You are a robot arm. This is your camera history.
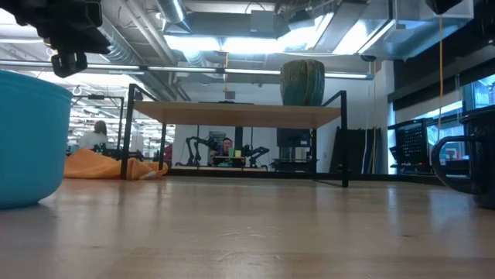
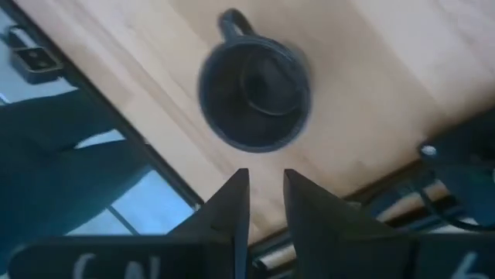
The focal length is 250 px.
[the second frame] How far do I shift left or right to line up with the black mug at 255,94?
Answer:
The lateral offset of the black mug at 255,94 from the gripper fingertips is 3 millimetres left.
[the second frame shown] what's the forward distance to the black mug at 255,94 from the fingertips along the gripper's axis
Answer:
The approach-axis offset between the TCP and the black mug at 255,94 is 209 millimetres.
